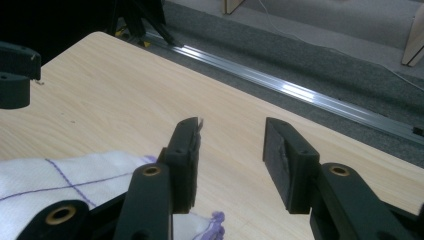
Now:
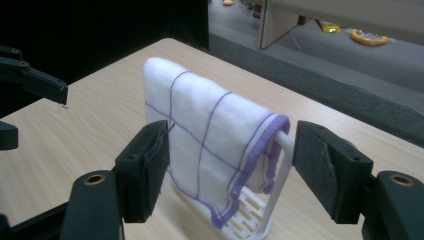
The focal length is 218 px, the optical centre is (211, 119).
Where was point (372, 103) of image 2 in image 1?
[344, 64]
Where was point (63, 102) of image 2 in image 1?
moved
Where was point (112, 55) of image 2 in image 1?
[53, 46]
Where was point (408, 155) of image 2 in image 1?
[375, 166]
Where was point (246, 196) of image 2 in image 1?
out of view
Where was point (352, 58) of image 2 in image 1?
[323, 15]
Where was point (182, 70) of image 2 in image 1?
out of view
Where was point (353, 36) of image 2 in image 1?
out of view
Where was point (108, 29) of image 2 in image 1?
[38, 15]
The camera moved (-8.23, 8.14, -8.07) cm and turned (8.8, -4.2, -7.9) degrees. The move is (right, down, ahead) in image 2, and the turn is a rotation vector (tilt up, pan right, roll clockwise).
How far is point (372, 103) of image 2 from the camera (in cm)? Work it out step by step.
In image 1: (344, 64)
Lens distortion: small
Corrected for the turn = (344, 64) rotated by (-8.8, 4.2, 7.9) degrees = (368, 117)
Shift in y = 117 - 103 = 14 px
Pixels from centre = 117 - 119 = -2 px
Depth = (focal length * move down - pixels from centre * move ahead) / shift = (218 * 8.14 - (-2) * (-8.07)) / 14 = (1774.52 - 16.14) / 14 = 1758.38 / 14 = 125.6 cm
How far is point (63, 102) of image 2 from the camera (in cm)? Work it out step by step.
In image 1: it moved, so can't triangulate
Estimated depth ~ 22.5 cm
